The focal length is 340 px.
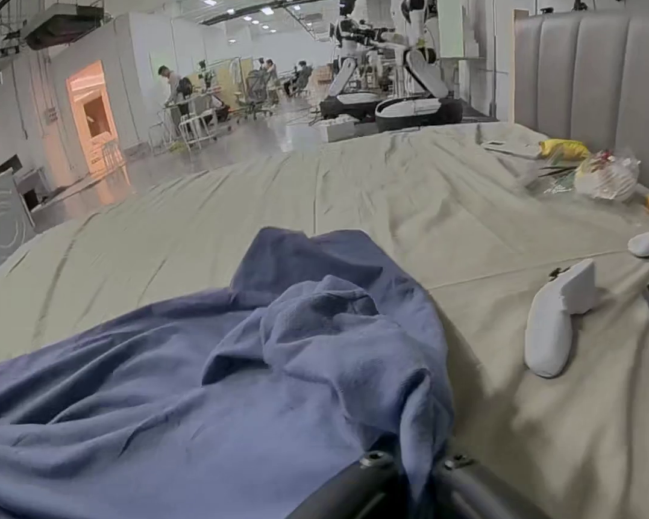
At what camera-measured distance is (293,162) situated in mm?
857

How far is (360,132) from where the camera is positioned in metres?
3.418

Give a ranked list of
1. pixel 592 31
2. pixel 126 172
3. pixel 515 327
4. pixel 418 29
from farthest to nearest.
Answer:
pixel 126 172
pixel 418 29
pixel 592 31
pixel 515 327

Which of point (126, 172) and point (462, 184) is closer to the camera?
point (462, 184)

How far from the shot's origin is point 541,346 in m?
0.224

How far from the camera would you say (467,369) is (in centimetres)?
24.3

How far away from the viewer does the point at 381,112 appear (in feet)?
8.913

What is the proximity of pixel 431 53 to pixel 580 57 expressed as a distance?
233.2 centimetres

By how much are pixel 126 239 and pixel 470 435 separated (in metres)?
0.728

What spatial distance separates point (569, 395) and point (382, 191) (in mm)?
447

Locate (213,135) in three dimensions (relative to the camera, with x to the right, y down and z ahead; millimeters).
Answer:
(-1855, -1965, 5199)

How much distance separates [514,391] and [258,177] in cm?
73.0

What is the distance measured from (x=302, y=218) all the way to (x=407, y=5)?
2.549 m

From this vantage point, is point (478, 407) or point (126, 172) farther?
point (126, 172)

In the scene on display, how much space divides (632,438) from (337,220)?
452 mm

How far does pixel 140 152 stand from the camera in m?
6.284

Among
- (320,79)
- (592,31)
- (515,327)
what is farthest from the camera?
(320,79)

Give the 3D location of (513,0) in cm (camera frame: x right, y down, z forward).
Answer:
(134.5, -220.0, 199.4)

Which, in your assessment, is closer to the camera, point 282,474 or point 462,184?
point 282,474

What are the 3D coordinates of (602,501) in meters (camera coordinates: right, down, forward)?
(0.160, 0.149, 0.121)

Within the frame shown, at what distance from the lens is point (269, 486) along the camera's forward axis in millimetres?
163

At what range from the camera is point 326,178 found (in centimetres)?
69.4

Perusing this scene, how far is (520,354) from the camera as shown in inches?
9.34
